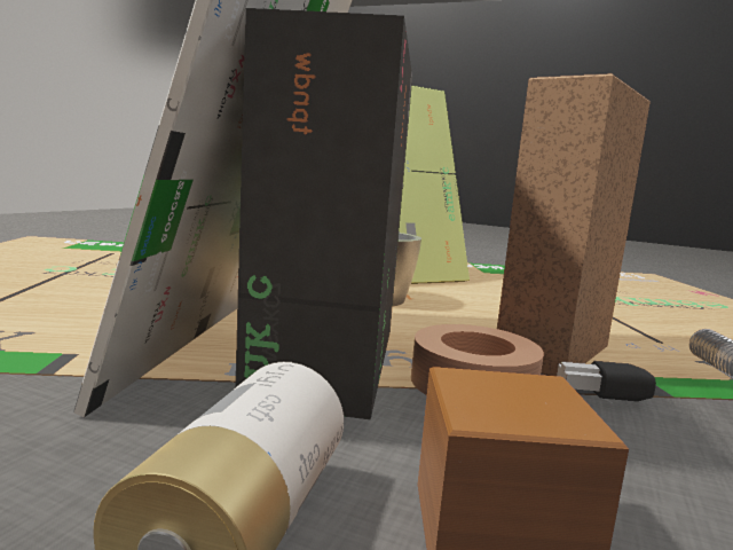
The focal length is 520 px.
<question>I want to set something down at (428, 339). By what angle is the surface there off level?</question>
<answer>About 0 deg.</answer>
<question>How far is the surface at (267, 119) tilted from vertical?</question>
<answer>About 0 deg.</answer>
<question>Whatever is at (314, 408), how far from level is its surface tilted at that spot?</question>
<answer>About 47 deg.</answer>
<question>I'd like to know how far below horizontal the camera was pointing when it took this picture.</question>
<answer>About 11 deg.</answer>
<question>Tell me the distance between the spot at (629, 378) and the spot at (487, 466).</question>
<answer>About 14.0 cm.</answer>
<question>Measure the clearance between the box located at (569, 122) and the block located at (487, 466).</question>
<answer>About 9.9 cm.</answer>
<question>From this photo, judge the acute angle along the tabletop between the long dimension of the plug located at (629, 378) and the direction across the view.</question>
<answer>About 3 deg.</answer>
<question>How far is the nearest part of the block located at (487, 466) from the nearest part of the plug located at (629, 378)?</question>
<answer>About 8.1 cm.</answer>
